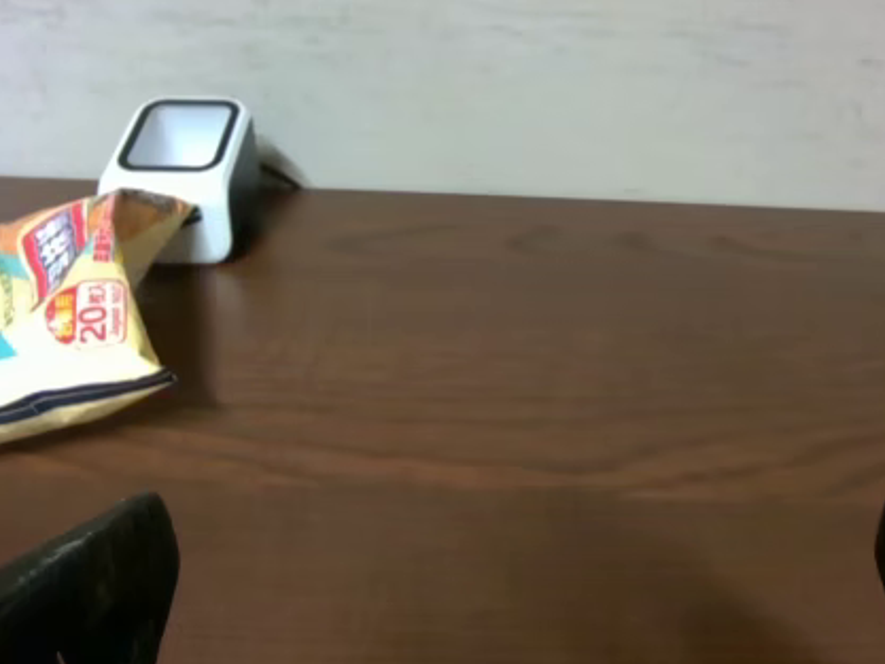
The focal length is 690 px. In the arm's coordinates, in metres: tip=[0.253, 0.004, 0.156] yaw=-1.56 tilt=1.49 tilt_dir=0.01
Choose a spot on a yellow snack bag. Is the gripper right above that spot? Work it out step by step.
Yellow snack bag: at (58, 361)
Going straight down, the gripper lands: below the picture
Offset right in the picture ≈ -0.203 m
Offset up in the picture ≈ 0.185 m
Picture right, in the arm's axes = (cos(yaw), sin(yaw)) = (cos(-1.56), sin(-1.56)) = (0.011, -1.000)
Picture up, in the arm's axes = (-sin(yaw), cos(yaw)) = (1.000, 0.011)
Move = offset right · picture right + offset up · picture up = -0.203 · (0.011, -1.000) + 0.185 · (1.000, 0.011) = (0.183, 0.205) m
New position = tip + move = (0.253, 0.004) + (0.183, 0.205) = (0.436, 0.209) m
Length of the move = √(0.183² + 0.205²) = 0.275 m
Lined up (within 0.02 m)? 0.275 ≥ 0.02, so no
